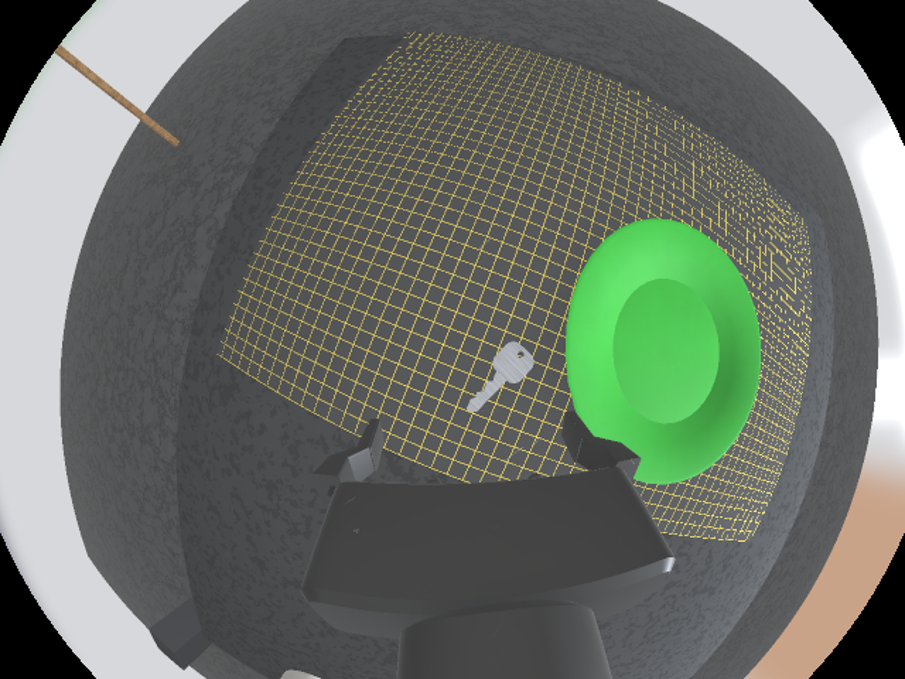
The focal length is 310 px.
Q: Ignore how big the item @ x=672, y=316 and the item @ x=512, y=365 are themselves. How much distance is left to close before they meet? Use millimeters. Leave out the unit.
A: 23
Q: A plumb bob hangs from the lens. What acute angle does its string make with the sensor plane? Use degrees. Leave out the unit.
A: 85
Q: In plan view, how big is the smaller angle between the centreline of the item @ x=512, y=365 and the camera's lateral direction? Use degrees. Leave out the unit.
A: 46
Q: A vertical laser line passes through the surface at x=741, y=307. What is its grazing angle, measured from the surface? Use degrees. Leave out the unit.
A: 64
